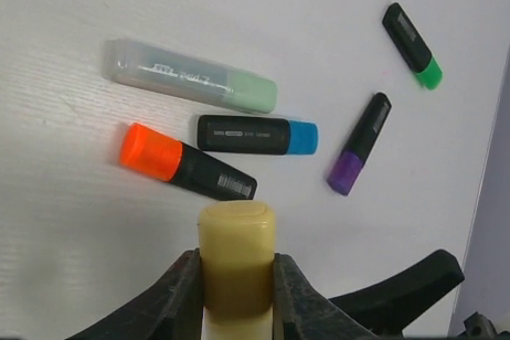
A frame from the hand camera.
Does the green cap at [254, 93] surpass 4 cm in width?
(A) Yes
(B) No
(B)
